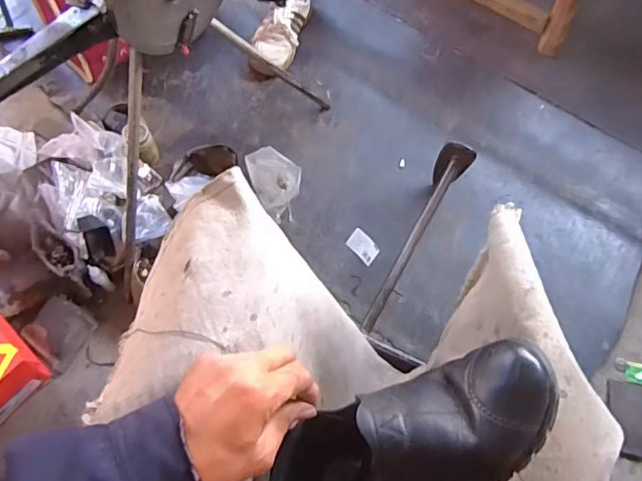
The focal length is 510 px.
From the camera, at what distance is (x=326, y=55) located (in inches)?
41.01

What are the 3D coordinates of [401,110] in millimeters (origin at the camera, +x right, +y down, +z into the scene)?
(156, -260, 1014)

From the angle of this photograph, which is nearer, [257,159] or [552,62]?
[257,159]

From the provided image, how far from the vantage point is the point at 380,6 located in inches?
43.47

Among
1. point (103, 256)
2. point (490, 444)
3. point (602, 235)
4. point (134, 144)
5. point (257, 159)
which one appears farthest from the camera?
point (602, 235)

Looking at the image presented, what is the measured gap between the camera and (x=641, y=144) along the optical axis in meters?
1.049

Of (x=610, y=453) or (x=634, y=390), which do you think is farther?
(x=634, y=390)

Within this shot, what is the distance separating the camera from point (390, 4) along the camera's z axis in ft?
3.623

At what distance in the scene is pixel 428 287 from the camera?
0.906 meters

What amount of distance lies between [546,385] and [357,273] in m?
0.514

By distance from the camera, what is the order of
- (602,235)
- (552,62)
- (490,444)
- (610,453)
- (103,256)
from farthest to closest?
(552,62)
(602,235)
(103,256)
(610,453)
(490,444)

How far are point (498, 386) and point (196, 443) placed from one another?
0.212 m

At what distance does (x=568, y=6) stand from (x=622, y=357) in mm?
655

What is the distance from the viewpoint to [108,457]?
341 millimetres

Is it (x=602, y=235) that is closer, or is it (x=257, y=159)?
(x=257, y=159)

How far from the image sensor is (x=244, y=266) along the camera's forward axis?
0.443 meters

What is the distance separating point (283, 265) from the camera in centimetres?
48.4

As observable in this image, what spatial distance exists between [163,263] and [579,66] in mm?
979

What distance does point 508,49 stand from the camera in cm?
106.8

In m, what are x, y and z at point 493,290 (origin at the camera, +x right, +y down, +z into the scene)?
(0.162, 0.046, 0.499)

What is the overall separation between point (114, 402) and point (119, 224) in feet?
1.407

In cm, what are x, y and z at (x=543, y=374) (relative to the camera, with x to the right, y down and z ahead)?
(15.3, 9.2, 37.2)

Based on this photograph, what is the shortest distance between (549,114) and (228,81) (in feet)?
2.109
